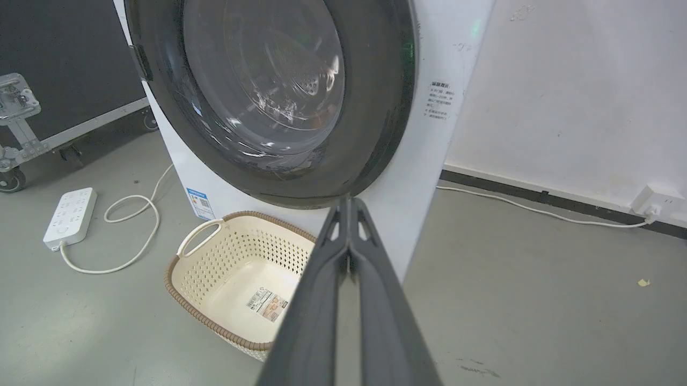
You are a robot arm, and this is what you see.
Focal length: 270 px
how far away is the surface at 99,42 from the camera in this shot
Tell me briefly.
About 90.8 cm from the camera.
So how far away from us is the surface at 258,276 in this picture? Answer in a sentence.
The camera is 65.8 cm from the surface at 258,276.
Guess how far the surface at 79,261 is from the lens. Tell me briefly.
Somewhere near 67.6 cm.
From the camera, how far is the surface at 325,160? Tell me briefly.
About 41.8 cm from the camera.
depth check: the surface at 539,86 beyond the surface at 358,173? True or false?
true
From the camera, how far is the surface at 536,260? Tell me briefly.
Estimated at 72.2 cm.
